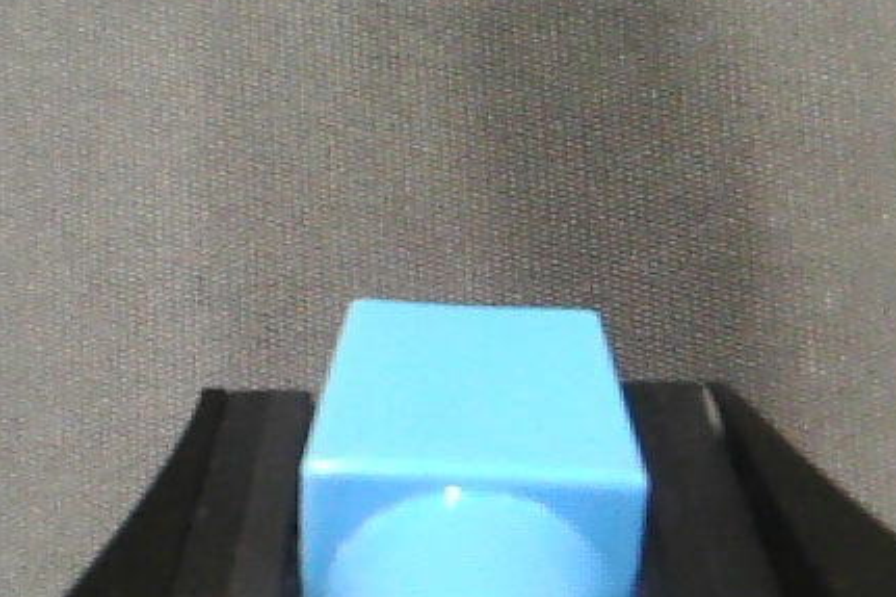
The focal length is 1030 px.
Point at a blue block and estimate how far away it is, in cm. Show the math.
Pixel: (472, 477)
Edge pixels: (300, 509), (643, 509)
Span in pixels = 643 - 300 = 343 px
Physical span ~ 2.7 cm
Depth = focal length * physical span / span in pixels = 1030 * 2.7 / 343 = 8.1 cm
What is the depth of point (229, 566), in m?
0.082
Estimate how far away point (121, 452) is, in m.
0.259
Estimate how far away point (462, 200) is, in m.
0.256
